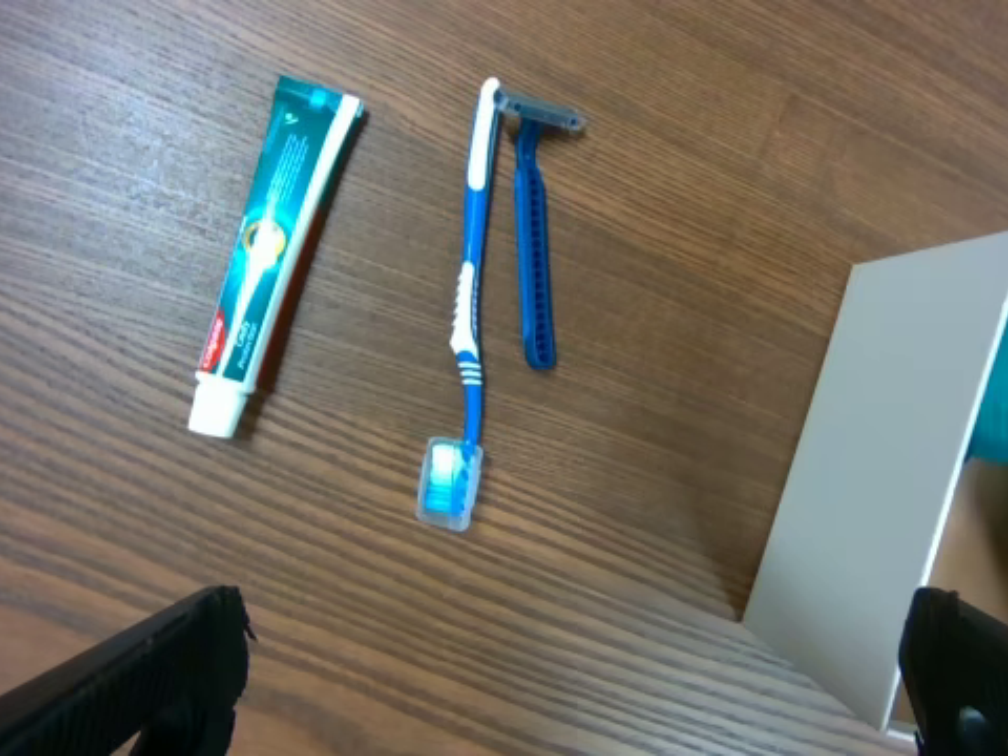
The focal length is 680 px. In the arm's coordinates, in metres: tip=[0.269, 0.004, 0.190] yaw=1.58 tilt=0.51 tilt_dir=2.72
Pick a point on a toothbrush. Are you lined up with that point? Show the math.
Toothbrush: at (454, 460)
Where the gripper would land: (468, 461)
Gap right in the picture ≈ -0.006 m
Gap up in the picture ≈ 0.000 m
Picture right, in the arm's axes = (cos(yaw), sin(yaw)) = (cos(1.58), sin(1.58)) = (-0.009, 1.000)
Picture up, in the arm's axes = (-sin(yaw), cos(yaw)) = (-1.000, -0.009)
Move = gap right × picture right + gap up × picture up = -0.006 × (-0.009, 1.000) + 0.000 × (-1.000, -0.009) = (0.000, -0.006) m
Goal = tip + move = (0.269, 0.004) + (0.000, -0.006) = (0.269, -0.002) m
Length of the move = √(0.000² + (-0.006)²) = 0.006 m
Lined up (within 0.02 m)? 0.006 < 0.02, so yes
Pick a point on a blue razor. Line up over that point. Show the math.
Blue razor: at (542, 116)
Where the gripper would land: (468, 461)
Gap right in the picture ≈ 0.028 m
Gap up in the picture ≈ 0.144 m
Picture right, in the arm's axes = (cos(yaw), sin(yaw)) = (cos(1.58), sin(1.58)) = (-0.009, 1.000)
Picture up, in the arm's axes = (-sin(yaw), cos(yaw)) = (-1.000, -0.009)
Move = gap right × picture right + gap up × picture up = 0.028 × (-0.009, 1.000) + 0.144 × (-1.000, -0.009) = (-0.144, 0.027) m
Goal = tip + move = (0.269, 0.004) + (-0.144, 0.027) = (0.125, 0.031) m
Length of the move = √((-0.144)² + 0.027²) = 0.147 m
Lined up to begin with (within 0.02 m)? 0.147 ≥ 0.02, so no
